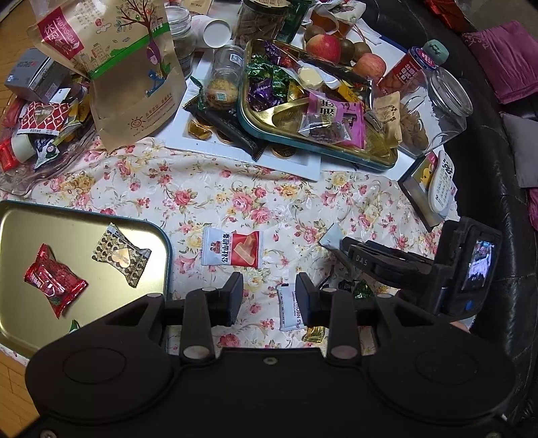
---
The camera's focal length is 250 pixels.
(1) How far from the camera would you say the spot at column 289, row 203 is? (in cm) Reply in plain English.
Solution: I'd say 35.6 cm.
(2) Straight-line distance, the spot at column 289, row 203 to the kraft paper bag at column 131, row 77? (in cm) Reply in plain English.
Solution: That's roughly 27.6 cm.
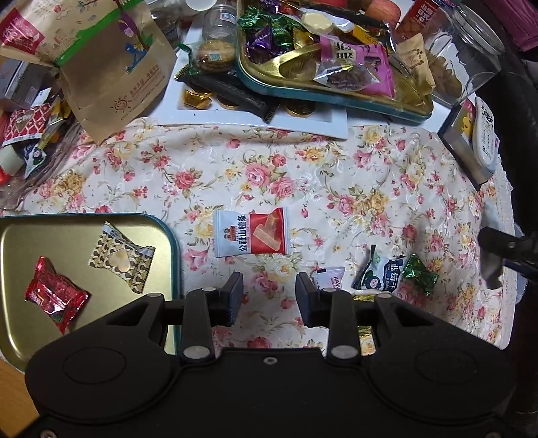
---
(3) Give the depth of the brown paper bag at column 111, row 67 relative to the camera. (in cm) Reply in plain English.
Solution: The depth is 19.6 cm.
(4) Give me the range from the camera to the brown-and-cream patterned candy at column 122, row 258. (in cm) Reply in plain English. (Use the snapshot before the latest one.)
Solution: Roughly 26.1 cm from the viewpoint.
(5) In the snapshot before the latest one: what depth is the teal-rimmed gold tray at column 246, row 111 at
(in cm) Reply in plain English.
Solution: About 30.5 cm from the camera.
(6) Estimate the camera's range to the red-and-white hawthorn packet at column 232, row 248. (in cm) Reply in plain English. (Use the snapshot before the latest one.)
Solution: It's about 31.0 cm away.
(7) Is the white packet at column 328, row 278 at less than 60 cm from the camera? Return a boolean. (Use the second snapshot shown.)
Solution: True
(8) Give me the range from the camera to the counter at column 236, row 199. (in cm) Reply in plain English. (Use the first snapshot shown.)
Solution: Looks like 34.0 cm.
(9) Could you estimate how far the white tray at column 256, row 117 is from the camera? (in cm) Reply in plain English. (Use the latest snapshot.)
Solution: The white tray at column 256, row 117 sits about 26.9 cm away.
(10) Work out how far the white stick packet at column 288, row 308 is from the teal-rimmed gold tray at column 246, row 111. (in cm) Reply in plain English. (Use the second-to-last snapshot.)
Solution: About 26.2 cm apart.
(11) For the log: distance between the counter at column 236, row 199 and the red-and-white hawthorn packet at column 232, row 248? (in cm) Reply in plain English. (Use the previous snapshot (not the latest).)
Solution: I get 7.0 cm.
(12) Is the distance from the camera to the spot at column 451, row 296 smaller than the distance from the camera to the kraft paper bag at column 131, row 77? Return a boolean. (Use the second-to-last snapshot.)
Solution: True
